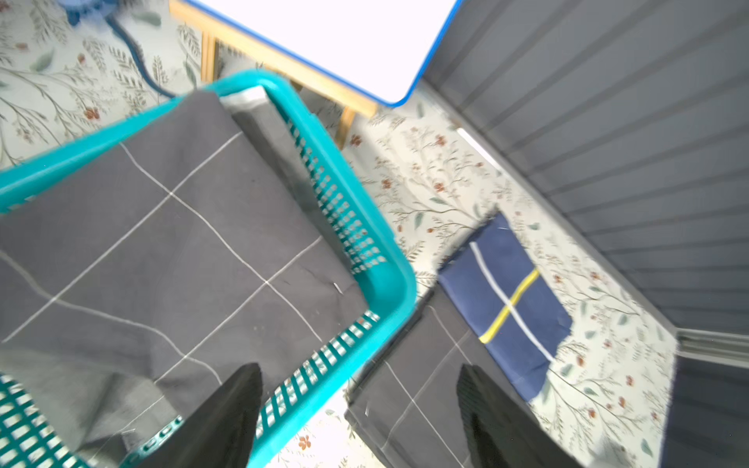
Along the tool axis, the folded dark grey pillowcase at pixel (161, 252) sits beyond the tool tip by 116 mm.
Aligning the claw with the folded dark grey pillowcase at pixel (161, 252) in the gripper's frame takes 162 mm to the left and 21 mm down.
